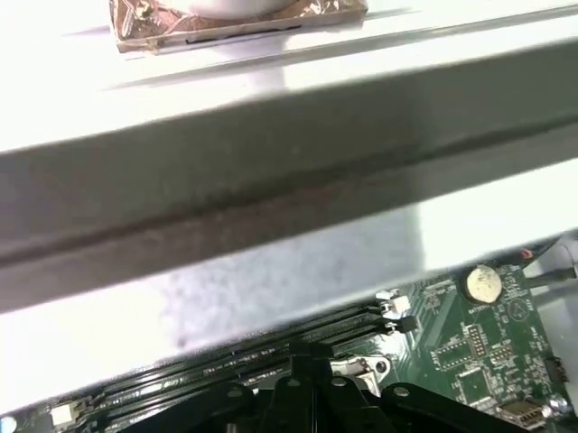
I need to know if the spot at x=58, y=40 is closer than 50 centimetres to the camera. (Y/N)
Y

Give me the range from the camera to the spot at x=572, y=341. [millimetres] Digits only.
212

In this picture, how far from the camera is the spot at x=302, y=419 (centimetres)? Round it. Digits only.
9

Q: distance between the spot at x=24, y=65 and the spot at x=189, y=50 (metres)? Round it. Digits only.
0.09

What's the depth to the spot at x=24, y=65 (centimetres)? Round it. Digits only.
20

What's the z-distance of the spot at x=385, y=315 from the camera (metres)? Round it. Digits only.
0.17

